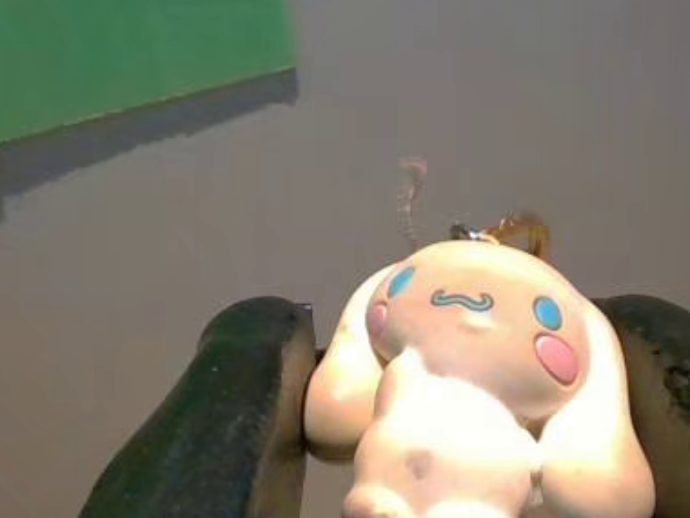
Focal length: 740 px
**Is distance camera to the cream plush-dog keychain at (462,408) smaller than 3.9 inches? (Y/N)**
Y

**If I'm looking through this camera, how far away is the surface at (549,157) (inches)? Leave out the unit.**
23.4

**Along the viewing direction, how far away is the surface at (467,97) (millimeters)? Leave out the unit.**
542

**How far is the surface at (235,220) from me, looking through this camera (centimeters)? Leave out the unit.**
54.2

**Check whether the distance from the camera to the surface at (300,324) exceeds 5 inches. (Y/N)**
N

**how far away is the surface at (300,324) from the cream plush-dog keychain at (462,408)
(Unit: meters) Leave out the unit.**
0.024

